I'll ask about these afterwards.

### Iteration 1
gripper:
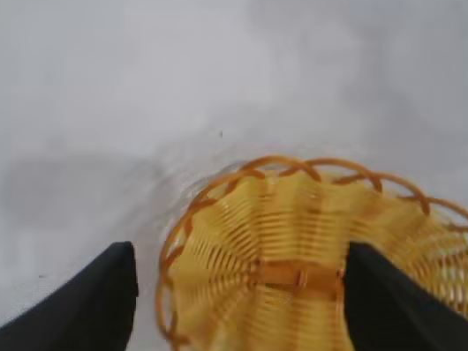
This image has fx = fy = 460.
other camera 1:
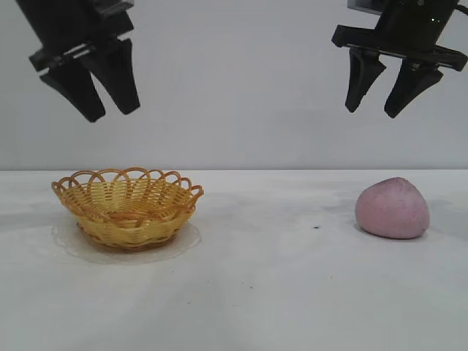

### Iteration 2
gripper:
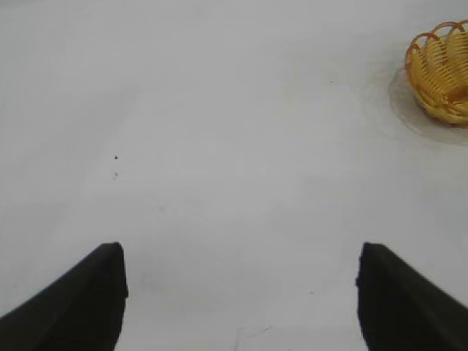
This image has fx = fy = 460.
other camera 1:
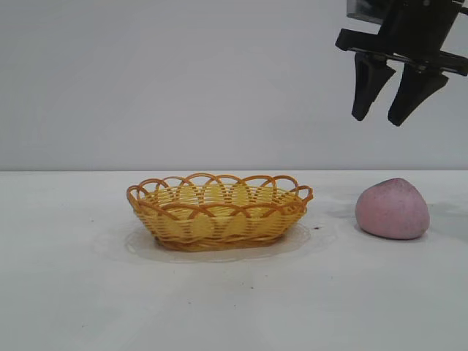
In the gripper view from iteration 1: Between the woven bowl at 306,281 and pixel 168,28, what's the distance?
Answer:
It's about 154 mm.
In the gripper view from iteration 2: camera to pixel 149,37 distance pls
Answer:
About 520 mm.
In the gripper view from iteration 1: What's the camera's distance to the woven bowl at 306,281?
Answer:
220 mm or so.
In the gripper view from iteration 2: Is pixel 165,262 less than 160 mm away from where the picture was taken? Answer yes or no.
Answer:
No
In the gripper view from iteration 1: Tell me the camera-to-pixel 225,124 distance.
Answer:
The camera is 253 mm from pixel 225,124.
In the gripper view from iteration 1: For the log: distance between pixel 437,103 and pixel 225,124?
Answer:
Just about 119 mm.
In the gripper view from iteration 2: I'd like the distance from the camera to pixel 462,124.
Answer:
Approximately 421 mm.
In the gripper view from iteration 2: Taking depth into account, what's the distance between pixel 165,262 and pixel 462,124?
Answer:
It's about 296 mm.
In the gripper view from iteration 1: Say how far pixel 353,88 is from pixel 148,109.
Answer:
114 mm
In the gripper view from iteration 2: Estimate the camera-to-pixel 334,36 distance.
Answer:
It's about 513 mm away.
